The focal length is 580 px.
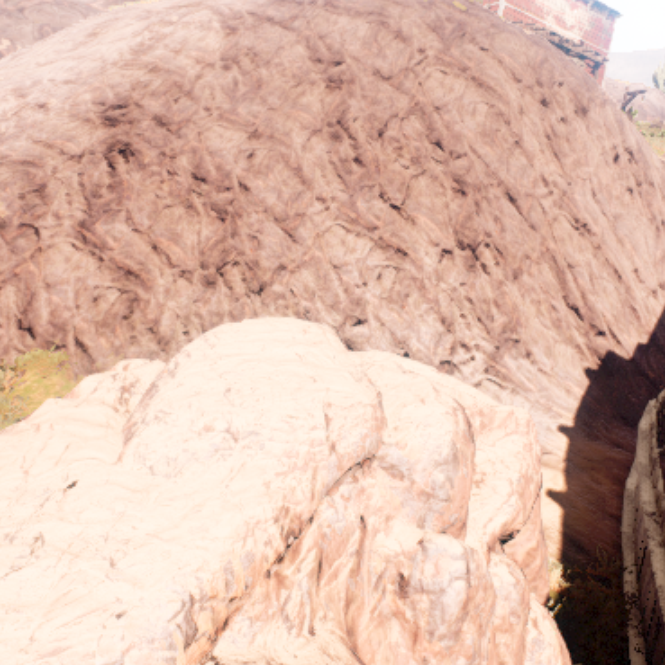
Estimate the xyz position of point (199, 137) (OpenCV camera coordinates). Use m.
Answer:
(-2.52, -3.72, 10.64)

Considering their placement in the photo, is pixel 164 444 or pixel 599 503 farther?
pixel 599 503

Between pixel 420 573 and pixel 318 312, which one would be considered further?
pixel 318 312

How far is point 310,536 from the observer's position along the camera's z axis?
104 inches

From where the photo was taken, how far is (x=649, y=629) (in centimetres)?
426

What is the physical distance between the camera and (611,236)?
10771 millimetres

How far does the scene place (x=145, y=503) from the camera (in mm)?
2458

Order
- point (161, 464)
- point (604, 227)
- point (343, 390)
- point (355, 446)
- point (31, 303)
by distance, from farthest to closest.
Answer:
point (604, 227), point (31, 303), point (343, 390), point (355, 446), point (161, 464)

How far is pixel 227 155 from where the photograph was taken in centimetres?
1040

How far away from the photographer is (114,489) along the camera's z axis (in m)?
2.53

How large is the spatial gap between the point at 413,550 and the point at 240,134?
9461 mm

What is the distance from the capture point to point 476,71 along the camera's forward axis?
37.2 feet

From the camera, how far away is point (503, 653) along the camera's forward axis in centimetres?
340

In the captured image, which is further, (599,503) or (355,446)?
(599,503)

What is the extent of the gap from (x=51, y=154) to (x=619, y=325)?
10.5 m

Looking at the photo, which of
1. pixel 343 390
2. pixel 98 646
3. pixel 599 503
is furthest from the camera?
pixel 599 503

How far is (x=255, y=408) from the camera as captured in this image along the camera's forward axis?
295 cm

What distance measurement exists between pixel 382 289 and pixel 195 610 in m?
7.41

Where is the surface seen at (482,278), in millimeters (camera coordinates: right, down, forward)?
(2526, -953, 9614)

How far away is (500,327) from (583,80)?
6.46 metres

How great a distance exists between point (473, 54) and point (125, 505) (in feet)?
38.6

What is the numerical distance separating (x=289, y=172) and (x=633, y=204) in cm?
688

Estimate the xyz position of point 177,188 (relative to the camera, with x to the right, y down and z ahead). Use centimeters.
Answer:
(-269, -255, 987)
